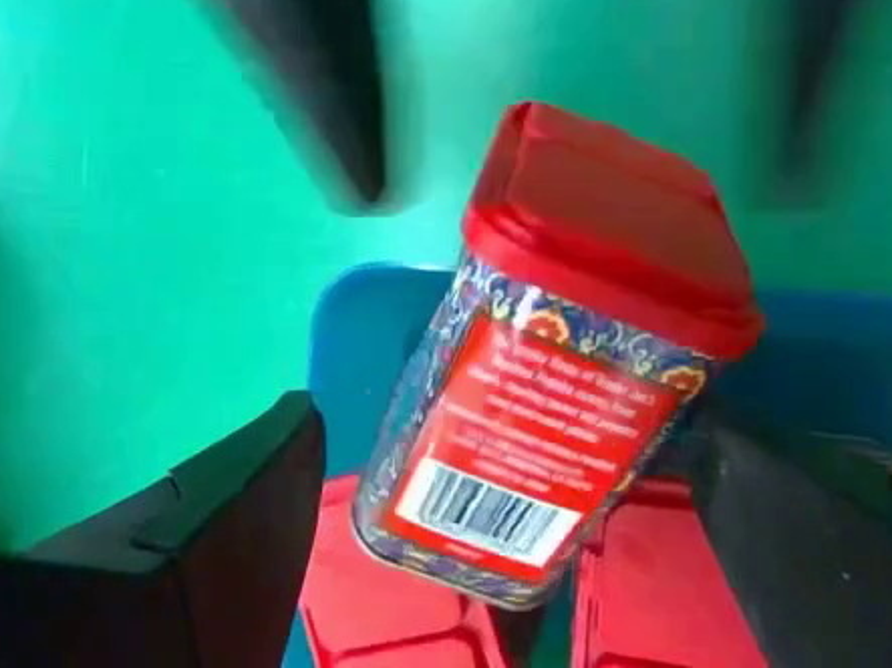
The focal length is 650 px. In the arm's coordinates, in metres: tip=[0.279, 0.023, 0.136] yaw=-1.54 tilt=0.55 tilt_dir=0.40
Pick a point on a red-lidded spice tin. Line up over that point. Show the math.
Red-lidded spice tin: at (564, 365)
Going straight down, the gripper lands at: (501, 425)
Error right in the picture ≈ 0.011 m
Error up in the picture ≈ 0.009 m
Picture right, in the arm's axes = (cos(yaw), sin(yaw)) = (cos(-1.54), sin(-1.54)) = (0.031, -1.000)
Picture up, in the arm's axes = (-sin(yaw), cos(yaw)) = (1.000, 0.031)
Move = error right × picture right + error up × picture up = 0.011 × (0.031, -1.000) + 0.009 × (1.000, 0.031) = (0.009, -0.011) m
Target = tip + move = (0.279, 0.023) + (0.009, -0.011) = (0.288, 0.012) m
Length of the move = √(0.009² + (-0.011)²) = 0.014 m
Lined up before the move (within 0.02 m)? 0.014 < 0.02, so yes
